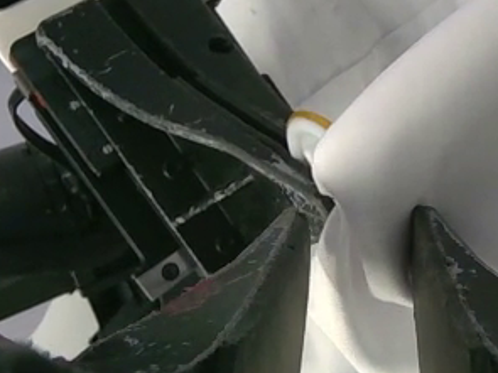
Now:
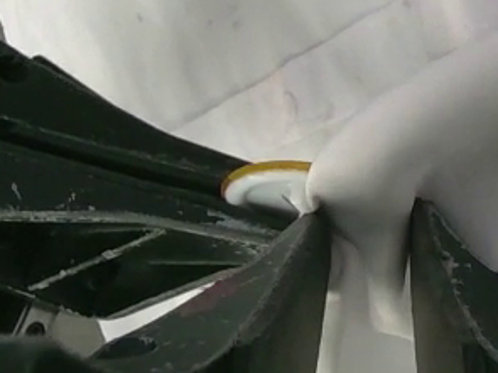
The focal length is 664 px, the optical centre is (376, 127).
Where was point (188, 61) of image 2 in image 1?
[296, 47]
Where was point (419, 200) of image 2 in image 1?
moved
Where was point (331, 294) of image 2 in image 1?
hidden
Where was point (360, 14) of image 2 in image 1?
out of view
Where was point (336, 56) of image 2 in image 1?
[424, 28]
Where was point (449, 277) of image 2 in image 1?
on the gripper
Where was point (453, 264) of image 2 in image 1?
on the gripper
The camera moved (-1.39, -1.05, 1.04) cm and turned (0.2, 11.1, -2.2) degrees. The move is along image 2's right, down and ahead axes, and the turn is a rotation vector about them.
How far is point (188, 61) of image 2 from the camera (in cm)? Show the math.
In image 1: (296, 47)
Lens distortion: small
Corrected for the turn = (296, 47) rotated by (-0.2, -11.1, 2.2) degrees = (164, 40)
Parallax in x = 164 - 188 = -24 px
Pixels from centre = 164 - 376 = -212 px
Depth = (focal length * move right - pixels from centre * move ahead) / parallax = (664 * (-1.39) - (-212) * 1.04) / (-24) = (-922.96 - (-220.48)) / (-24) = -702.48 / (-24) = 29.3 cm
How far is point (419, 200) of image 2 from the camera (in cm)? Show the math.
In image 1: it moved, so can't triangulate
Estimated depth ≈ 14.9 cm
